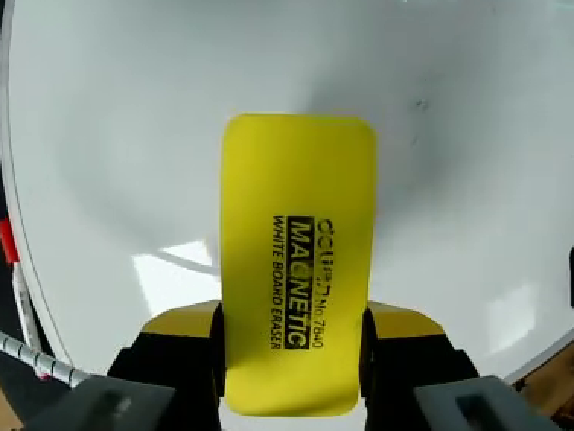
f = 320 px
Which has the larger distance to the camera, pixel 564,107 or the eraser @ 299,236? Probably pixel 564,107.
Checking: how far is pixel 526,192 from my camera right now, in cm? It's about 20.9 centimeters away.
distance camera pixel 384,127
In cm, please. I'd estimate 20.2 centimeters.
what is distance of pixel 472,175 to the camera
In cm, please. Looks like 20.7 centimeters.
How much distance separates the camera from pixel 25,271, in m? 0.210 meters from the camera.
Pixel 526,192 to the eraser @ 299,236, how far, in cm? Roughly 22.5 centimeters in a straight line.
